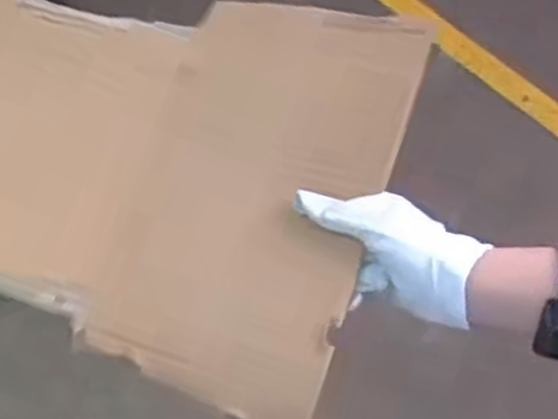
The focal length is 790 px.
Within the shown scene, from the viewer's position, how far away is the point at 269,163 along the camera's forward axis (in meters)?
0.607

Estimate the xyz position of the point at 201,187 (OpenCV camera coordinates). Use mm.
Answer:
(-60, -17, 610)

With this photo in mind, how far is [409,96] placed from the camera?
585 mm

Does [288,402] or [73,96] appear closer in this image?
[288,402]

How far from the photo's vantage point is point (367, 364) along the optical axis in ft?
4.342

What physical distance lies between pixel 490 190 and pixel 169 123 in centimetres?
119.5

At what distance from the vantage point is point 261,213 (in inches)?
22.91

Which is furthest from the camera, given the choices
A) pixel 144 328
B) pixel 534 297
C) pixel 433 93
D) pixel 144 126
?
pixel 433 93

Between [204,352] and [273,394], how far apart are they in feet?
0.207

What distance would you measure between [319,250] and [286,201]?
0.158 ft

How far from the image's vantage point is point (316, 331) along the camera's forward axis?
1.773ft

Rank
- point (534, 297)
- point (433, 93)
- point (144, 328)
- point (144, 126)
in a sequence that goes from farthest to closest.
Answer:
point (433, 93)
point (144, 126)
point (144, 328)
point (534, 297)

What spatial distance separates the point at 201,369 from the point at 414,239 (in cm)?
17.6

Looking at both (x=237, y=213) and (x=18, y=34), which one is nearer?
(x=237, y=213)

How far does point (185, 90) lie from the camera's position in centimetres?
65.3

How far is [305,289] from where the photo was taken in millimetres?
553

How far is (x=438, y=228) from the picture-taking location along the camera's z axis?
1.745 ft

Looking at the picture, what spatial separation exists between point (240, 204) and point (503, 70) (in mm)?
1522

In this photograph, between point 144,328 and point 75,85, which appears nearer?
point 144,328

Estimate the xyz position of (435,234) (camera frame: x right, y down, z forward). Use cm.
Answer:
(10.2, 1.6, 52.7)

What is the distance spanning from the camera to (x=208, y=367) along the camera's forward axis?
22.07 inches

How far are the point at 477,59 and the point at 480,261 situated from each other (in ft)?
5.004

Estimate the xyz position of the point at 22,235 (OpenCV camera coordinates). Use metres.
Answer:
(-0.203, 0.021, 0.618)
